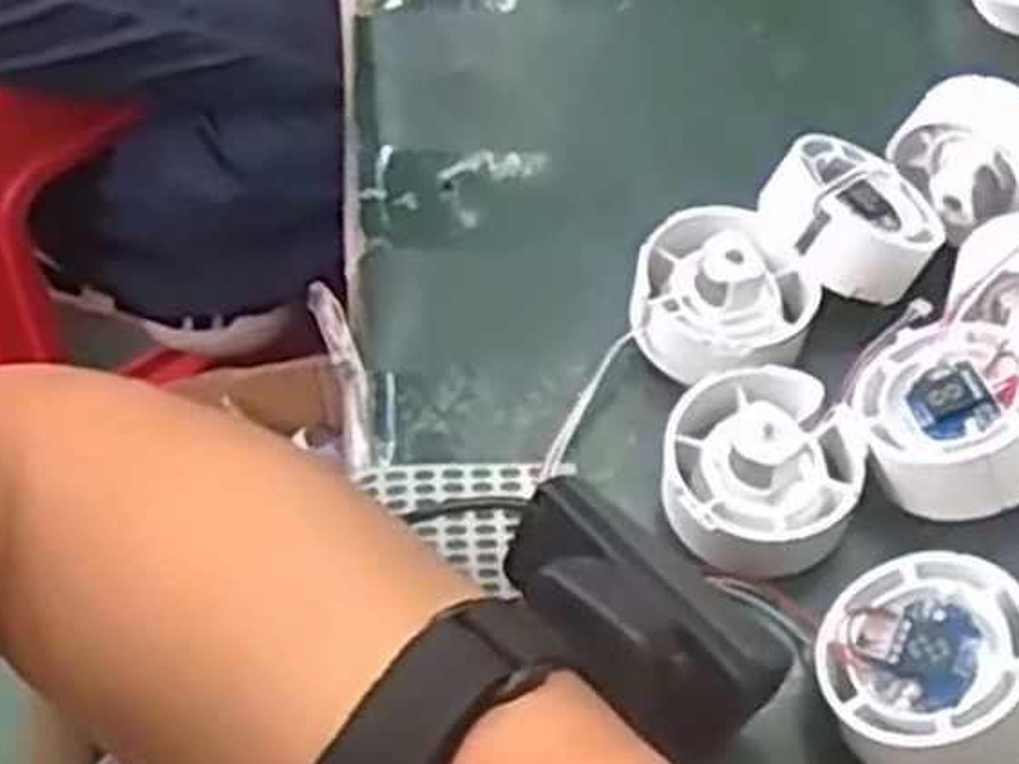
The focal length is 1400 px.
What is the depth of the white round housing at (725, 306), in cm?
42.7
